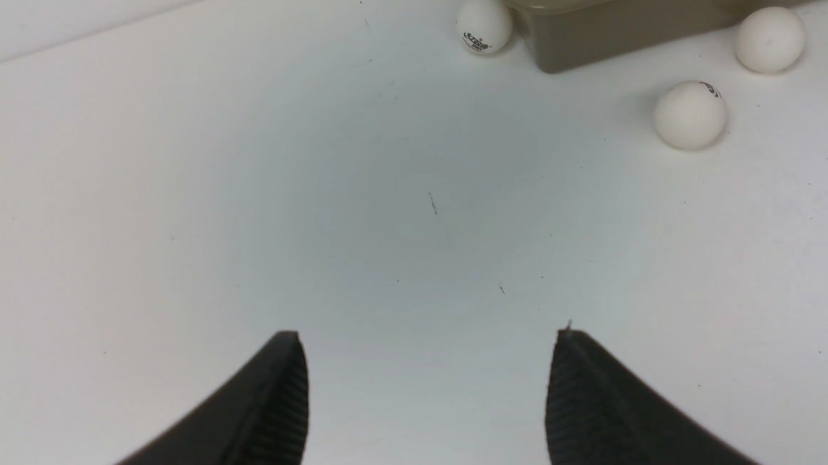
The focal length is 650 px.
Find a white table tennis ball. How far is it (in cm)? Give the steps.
Location: (689, 114)
Opposite edges: (667, 92), (715, 140)
Size in pixels = sqrt((715 - 667)^2 + (140 - 92)^2) = 68 px
True size: about 4.0 cm
Distance from the camera = focal length * true size / size in pixels = 650 * 4.0 / 68 = 38.2 cm
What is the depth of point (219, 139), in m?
0.455
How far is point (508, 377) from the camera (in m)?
0.340
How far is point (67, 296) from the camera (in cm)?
40.2
